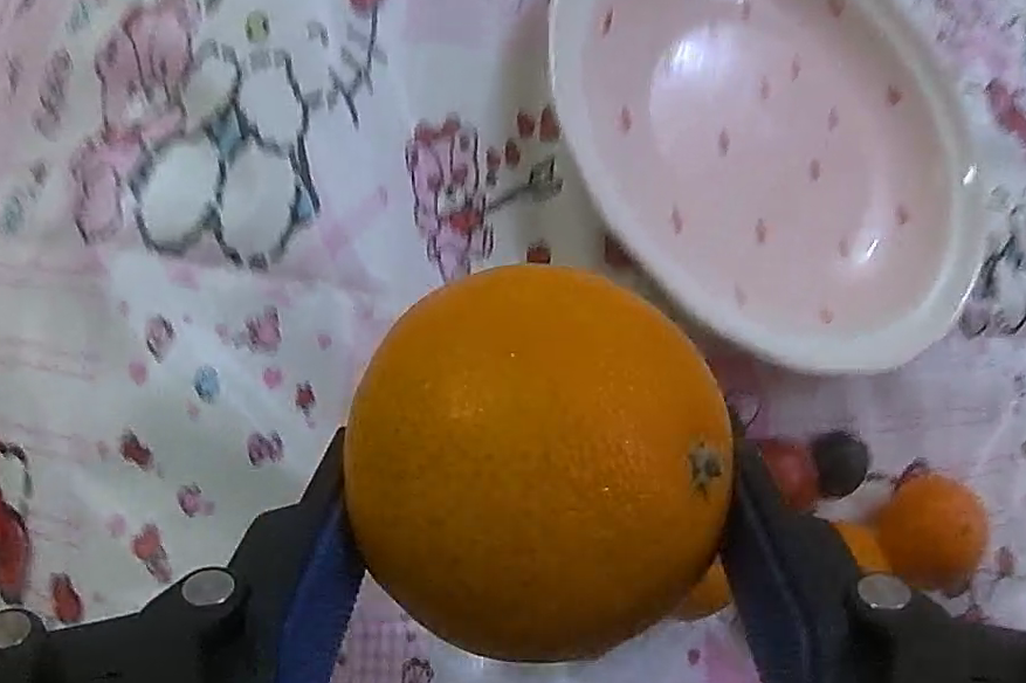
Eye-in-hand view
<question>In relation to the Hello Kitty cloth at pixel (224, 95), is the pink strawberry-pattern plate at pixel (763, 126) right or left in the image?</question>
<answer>right</answer>
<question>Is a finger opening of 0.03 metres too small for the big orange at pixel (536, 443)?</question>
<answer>Yes</answer>
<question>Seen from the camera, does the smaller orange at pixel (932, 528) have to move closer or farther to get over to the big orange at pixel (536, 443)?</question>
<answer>closer</answer>
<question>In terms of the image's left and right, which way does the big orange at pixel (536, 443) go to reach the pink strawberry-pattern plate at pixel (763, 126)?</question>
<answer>right</answer>
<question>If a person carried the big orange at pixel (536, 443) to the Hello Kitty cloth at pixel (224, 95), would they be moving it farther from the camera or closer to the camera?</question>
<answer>farther</answer>
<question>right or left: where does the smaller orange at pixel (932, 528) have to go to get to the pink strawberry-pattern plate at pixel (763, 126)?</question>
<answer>left</answer>
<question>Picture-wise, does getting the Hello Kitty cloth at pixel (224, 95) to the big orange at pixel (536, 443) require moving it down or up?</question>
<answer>down</answer>
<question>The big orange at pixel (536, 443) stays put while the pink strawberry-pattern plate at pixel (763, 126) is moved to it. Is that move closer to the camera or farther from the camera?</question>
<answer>closer</answer>
